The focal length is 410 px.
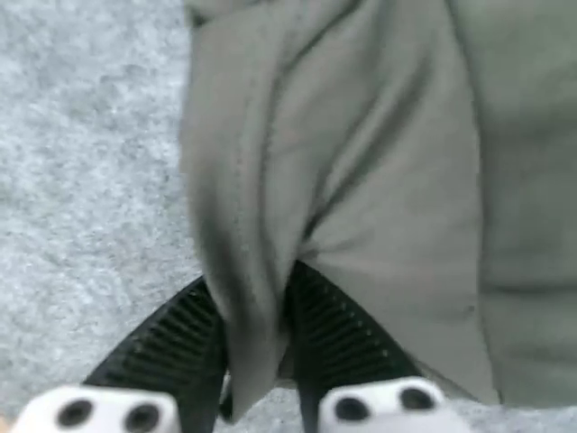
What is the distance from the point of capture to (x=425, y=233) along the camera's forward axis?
112 millimetres

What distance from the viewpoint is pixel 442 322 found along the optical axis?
4.81 inches

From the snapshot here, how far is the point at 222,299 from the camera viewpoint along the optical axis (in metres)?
0.111

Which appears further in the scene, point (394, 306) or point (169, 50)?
point (394, 306)

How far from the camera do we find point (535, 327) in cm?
12.1

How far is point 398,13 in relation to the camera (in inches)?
3.53

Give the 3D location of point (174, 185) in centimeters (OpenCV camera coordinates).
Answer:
(-2.9, -0.7, 10.8)

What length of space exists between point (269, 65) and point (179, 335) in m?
0.065

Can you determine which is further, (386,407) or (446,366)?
(446,366)

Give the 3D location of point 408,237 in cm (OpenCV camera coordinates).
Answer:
(3.4, 0.7, 11.2)

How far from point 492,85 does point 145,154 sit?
3.37 inches

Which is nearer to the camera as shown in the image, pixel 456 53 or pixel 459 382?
pixel 456 53

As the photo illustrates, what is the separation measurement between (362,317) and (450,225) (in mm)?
35

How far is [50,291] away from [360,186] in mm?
97

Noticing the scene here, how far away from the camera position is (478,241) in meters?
0.113

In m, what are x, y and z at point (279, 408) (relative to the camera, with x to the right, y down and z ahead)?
(-0.002, 0.071, 0.149)

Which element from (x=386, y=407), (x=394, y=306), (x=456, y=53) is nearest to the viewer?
(x=386, y=407)

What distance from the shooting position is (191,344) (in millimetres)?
94

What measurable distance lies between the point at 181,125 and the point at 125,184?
0.023 meters

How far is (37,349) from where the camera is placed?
135mm

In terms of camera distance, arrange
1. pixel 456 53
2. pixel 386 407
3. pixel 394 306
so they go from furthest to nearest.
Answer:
pixel 394 306
pixel 456 53
pixel 386 407

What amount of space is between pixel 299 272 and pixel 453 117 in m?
0.057

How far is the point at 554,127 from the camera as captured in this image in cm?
9.8
